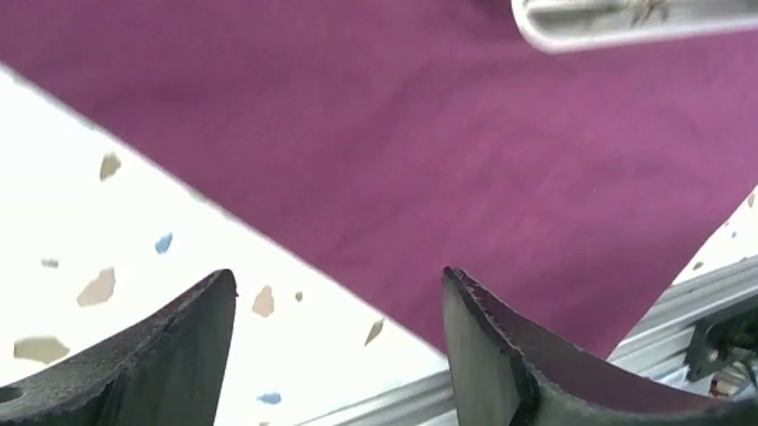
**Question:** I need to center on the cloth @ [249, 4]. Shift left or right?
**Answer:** left

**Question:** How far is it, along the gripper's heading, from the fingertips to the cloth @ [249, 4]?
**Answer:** 10.8 centimetres

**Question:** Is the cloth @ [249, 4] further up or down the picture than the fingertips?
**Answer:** up

